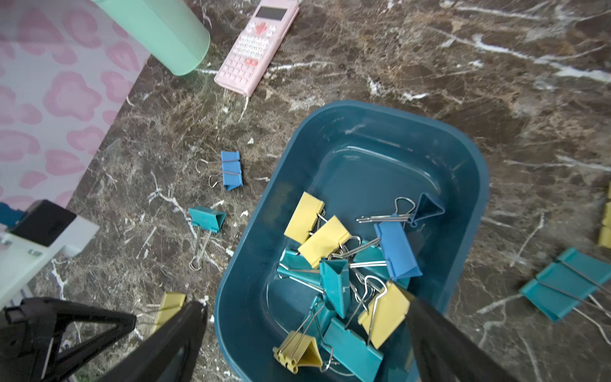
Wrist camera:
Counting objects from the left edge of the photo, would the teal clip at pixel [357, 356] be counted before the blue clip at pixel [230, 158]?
no

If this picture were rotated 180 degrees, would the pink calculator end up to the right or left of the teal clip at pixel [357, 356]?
right

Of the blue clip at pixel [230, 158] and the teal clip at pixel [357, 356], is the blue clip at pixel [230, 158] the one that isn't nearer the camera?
yes

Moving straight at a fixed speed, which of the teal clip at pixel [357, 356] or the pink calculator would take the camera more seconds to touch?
the pink calculator

